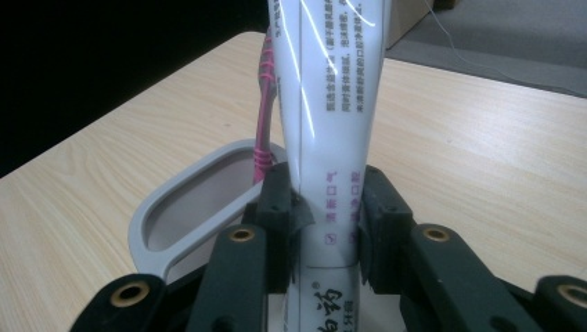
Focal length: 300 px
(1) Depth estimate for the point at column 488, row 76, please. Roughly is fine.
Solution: 134 centimeters or so.
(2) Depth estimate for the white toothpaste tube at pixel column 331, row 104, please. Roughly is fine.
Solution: 8 centimeters or so.
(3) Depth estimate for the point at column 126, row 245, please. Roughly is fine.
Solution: 26 centimeters or so.
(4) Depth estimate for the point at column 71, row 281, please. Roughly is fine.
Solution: 25 centimeters or so.
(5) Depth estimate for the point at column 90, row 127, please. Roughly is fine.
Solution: 41 centimeters or so.
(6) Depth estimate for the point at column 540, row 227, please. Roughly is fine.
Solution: 21 centimeters or so.
